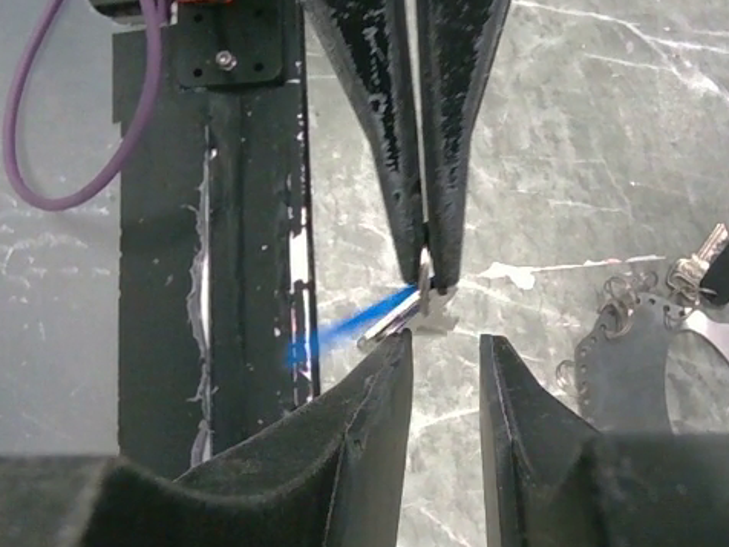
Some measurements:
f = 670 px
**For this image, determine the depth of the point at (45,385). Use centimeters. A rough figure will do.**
approximately 44 centimeters

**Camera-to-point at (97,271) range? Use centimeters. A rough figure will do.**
approximately 44 centimeters

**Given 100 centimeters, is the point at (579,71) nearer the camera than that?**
yes

